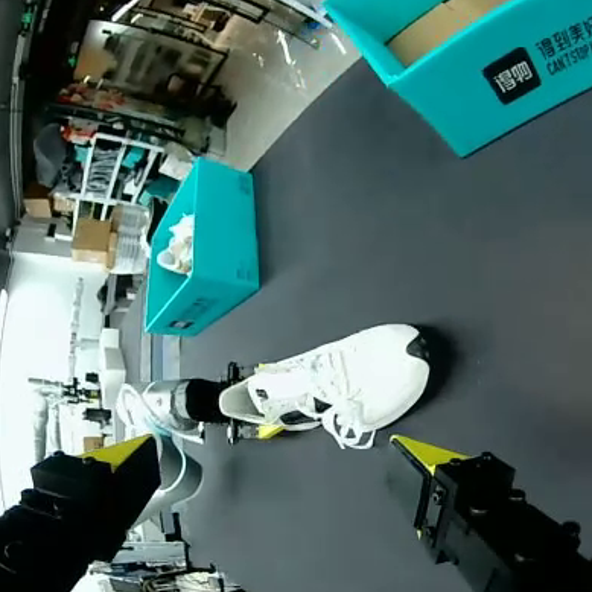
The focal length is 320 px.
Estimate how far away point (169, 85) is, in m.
3.48
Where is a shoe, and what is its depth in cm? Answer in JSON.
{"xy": [355, 384], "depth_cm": 31.3}
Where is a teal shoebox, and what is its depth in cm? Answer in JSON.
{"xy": [183, 303], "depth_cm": 64.5}
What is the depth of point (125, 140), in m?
2.69
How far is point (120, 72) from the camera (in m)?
3.10
